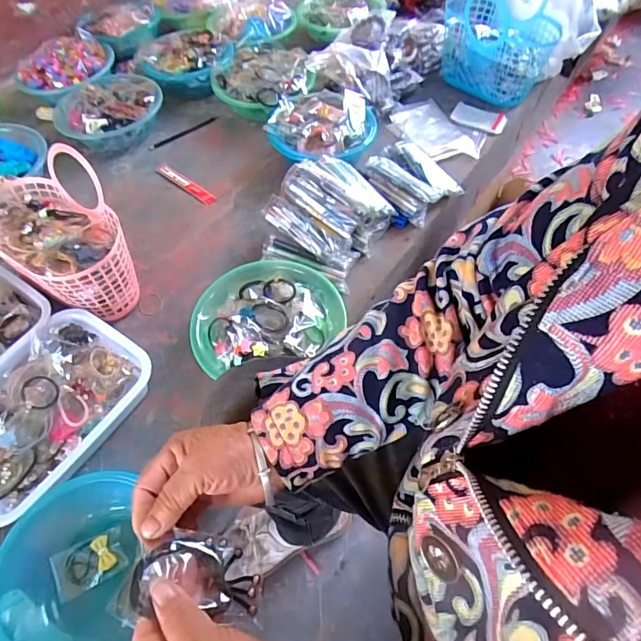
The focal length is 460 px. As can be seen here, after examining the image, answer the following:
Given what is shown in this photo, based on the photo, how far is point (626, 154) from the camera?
0.215 metres

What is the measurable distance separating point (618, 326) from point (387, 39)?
1.185 meters

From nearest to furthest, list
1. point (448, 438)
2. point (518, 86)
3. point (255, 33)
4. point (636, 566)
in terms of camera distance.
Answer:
point (636, 566) → point (448, 438) → point (518, 86) → point (255, 33)

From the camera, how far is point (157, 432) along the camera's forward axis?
0.708m

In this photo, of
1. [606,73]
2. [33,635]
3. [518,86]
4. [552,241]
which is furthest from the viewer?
[606,73]

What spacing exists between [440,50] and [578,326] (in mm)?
1260

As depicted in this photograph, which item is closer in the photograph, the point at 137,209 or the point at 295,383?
the point at 295,383

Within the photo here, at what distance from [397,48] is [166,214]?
2.282 ft

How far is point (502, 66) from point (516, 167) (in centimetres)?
30.4

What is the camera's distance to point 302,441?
339mm

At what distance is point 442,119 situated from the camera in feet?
3.602

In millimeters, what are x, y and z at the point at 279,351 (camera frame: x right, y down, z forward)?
(-62, 47, 702)

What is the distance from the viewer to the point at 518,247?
0.300 metres

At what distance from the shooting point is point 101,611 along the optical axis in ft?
1.904

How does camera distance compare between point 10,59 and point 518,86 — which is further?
point 10,59

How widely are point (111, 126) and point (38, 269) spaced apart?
484mm

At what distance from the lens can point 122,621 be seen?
0.575 meters

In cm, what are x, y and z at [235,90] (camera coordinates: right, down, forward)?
(-20.0, -54.2, 108.8)

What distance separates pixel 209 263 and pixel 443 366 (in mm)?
633

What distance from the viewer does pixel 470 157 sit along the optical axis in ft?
3.356

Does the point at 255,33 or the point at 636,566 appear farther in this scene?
the point at 255,33

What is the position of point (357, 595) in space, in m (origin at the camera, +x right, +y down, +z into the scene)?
(0.059, 0.439, 0.735)

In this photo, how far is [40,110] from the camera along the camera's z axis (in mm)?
1188
